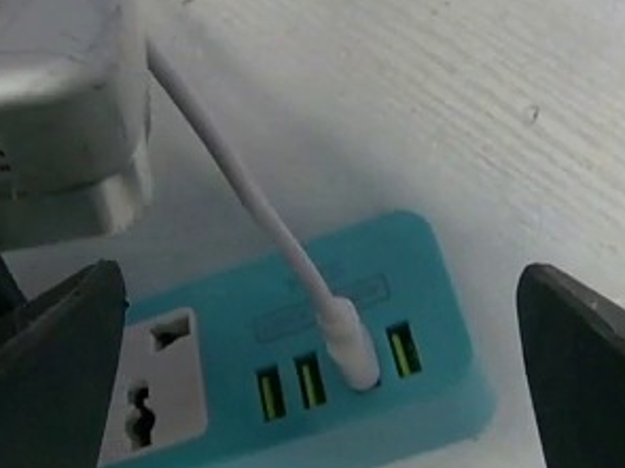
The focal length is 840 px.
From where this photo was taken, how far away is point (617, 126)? 22.1 cm.
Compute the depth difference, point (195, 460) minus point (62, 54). 10.9 cm.
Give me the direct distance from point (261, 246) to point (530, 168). 7.8 cm.
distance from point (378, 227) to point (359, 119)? 3.7 cm.
